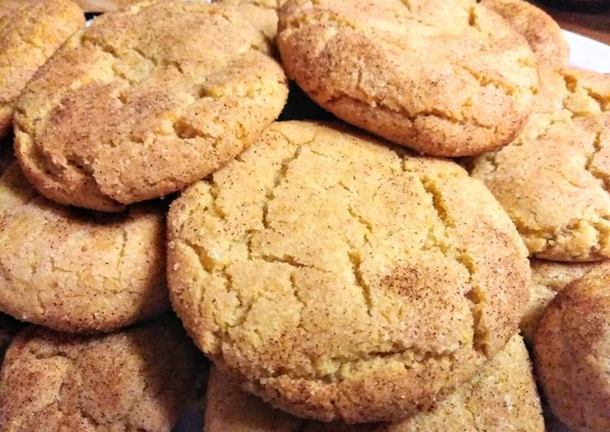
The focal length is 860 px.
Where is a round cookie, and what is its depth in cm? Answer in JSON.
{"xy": [343, 273], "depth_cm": 18.6}
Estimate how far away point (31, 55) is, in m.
0.231
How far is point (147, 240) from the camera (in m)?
0.204
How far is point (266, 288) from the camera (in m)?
0.184
